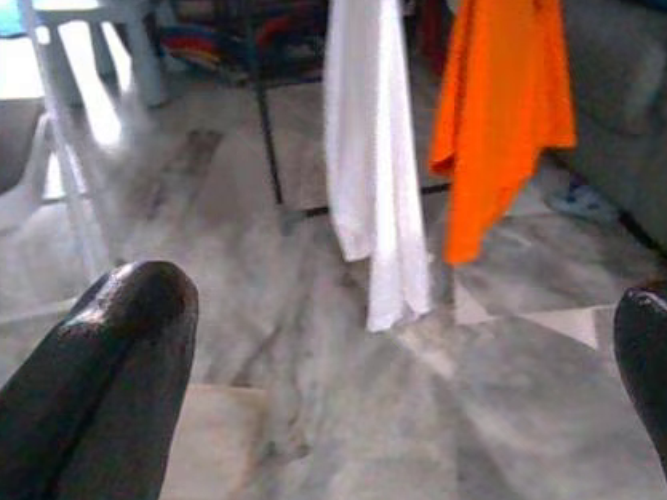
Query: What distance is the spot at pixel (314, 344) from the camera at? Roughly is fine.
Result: That's 1.09 m.
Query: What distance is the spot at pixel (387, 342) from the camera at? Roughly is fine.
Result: That's 1.08 m.
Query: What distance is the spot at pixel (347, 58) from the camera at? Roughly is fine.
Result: That's 0.84 m.
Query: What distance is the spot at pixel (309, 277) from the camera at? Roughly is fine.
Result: That's 1.22 m.
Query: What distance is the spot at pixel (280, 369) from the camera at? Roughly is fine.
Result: That's 1.04 m.
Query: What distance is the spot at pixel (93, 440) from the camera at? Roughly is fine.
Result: That's 0.07 m.
